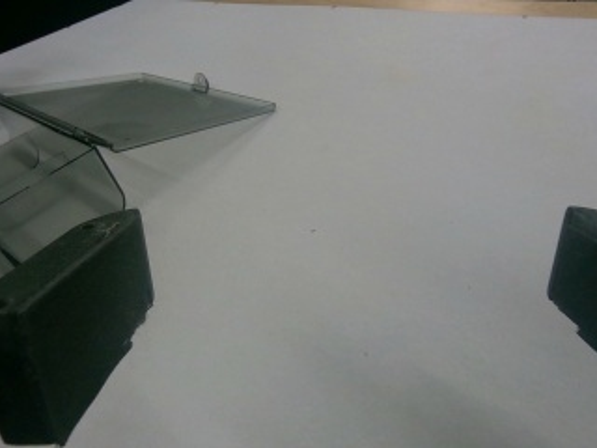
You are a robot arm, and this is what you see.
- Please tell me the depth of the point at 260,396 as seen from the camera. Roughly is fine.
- 14 cm
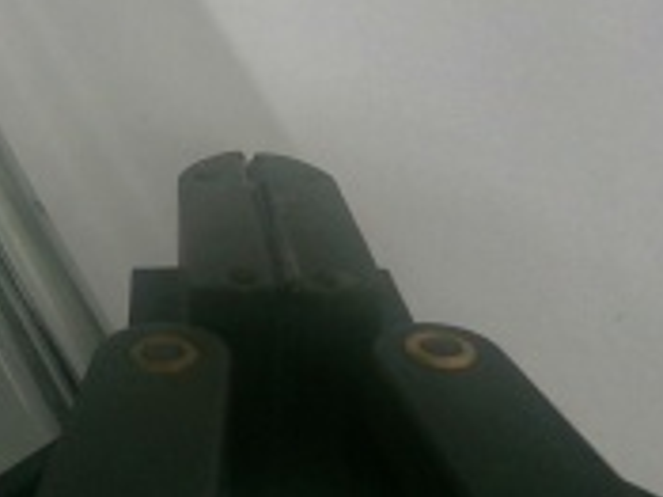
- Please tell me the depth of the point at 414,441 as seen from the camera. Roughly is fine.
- 7 cm
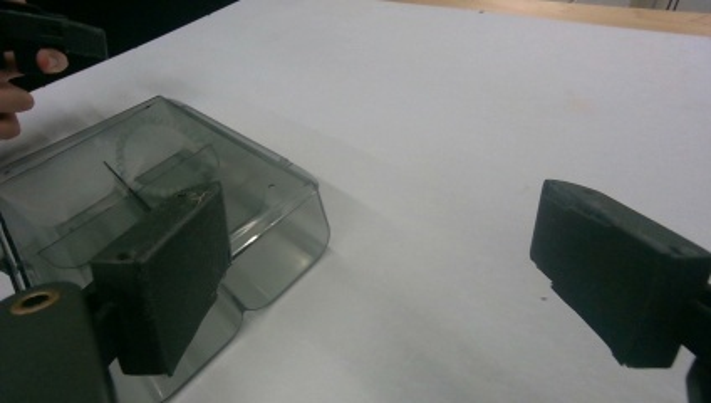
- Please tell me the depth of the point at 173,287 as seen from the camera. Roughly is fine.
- 7 cm
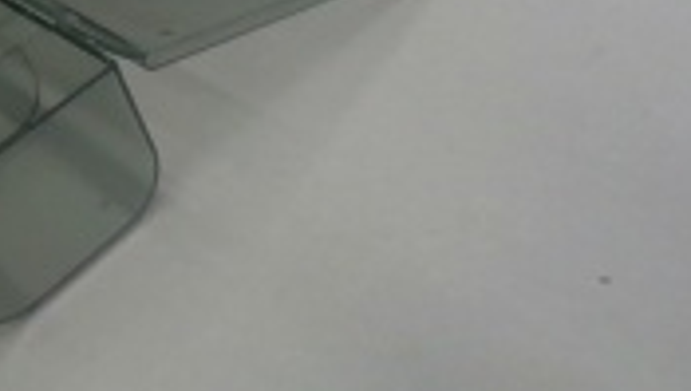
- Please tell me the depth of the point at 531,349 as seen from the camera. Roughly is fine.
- 18 cm
